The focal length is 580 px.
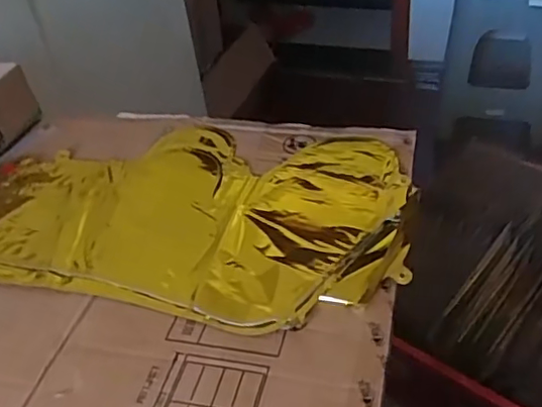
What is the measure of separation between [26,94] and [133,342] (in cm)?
39.4

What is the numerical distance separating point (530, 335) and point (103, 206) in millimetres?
527

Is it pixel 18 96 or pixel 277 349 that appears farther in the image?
pixel 18 96

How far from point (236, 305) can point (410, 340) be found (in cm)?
30.7

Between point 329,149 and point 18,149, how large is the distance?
14.61 inches

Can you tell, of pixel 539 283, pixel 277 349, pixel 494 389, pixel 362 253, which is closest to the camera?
pixel 277 349

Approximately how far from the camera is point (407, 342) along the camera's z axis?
712mm

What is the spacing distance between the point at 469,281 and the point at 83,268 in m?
0.48

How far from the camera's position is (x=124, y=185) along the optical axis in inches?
24.21

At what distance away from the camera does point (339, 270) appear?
0.50m

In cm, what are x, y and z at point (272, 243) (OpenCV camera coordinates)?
(0.2, 3.6, 52.3)

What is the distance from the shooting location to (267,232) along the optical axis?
0.54 m

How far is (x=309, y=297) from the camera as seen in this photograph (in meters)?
0.47

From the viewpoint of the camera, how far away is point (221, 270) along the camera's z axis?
1.687ft

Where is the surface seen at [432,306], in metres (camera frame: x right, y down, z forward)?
(0.205, 0.130, 0.724)

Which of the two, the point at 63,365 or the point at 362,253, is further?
the point at 362,253

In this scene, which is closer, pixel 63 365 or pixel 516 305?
pixel 63 365

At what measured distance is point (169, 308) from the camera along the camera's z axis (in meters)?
0.49

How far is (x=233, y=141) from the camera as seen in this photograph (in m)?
0.68

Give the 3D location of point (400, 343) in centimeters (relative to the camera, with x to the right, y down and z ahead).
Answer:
(16.5, 17.8, 73.4)

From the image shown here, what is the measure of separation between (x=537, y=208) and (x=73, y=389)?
72.9 cm

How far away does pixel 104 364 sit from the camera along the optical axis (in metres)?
0.46

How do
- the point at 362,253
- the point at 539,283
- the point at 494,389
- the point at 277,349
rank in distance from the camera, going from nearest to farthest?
the point at 277,349 < the point at 362,253 < the point at 494,389 < the point at 539,283
